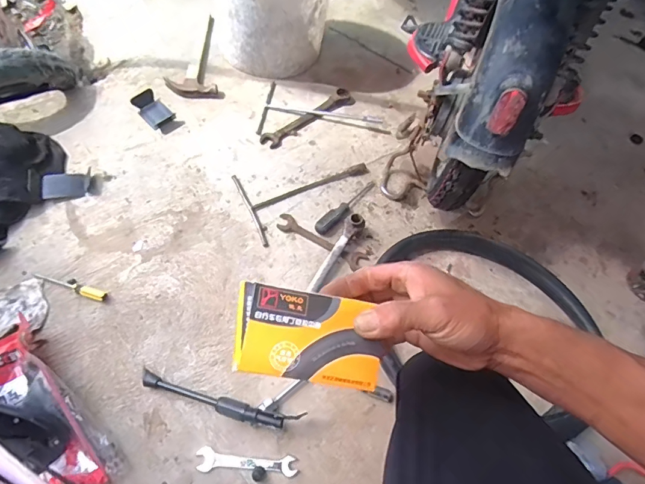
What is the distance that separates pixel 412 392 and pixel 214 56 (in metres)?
1.026

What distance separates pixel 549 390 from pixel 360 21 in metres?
1.291

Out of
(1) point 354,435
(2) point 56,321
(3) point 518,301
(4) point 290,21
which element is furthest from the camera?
(4) point 290,21

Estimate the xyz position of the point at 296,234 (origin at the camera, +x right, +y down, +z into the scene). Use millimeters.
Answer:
(-52, -15, 877)

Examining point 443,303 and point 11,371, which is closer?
point 443,303

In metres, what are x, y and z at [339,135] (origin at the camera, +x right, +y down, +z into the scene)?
(0.041, -0.260, 1.058)

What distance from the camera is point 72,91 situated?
110.0cm

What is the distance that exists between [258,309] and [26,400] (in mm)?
578

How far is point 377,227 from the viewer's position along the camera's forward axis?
914mm

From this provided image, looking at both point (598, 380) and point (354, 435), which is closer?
point (598, 380)

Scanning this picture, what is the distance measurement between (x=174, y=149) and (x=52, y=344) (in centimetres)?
47.5

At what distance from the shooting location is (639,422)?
1.069 ft

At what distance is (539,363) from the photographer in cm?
33.7

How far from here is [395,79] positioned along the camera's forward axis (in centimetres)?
124.8

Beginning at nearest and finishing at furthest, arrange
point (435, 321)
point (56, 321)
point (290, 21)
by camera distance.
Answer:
point (435, 321) < point (56, 321) < point (290, 21)

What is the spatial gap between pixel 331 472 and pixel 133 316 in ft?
1.427

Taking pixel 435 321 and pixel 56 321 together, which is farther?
pixel 56 321

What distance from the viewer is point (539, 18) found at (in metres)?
0.590

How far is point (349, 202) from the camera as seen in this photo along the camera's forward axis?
3.080 feet

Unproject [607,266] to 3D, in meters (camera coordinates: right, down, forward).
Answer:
(0.643, 0.055, 0.975)

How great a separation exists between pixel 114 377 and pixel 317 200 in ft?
1.665

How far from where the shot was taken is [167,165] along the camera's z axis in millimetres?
964

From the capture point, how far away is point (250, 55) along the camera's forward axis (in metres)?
1.082
